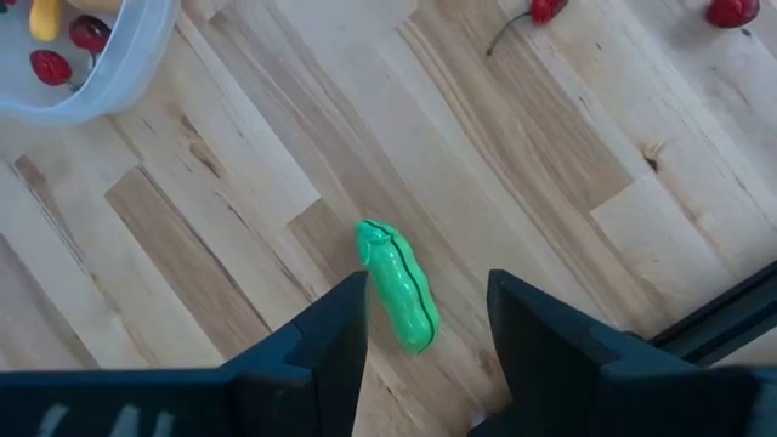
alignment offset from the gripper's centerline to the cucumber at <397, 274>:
left by 9 mm, then down by 60 mm
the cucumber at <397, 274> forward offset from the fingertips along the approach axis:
119 mm
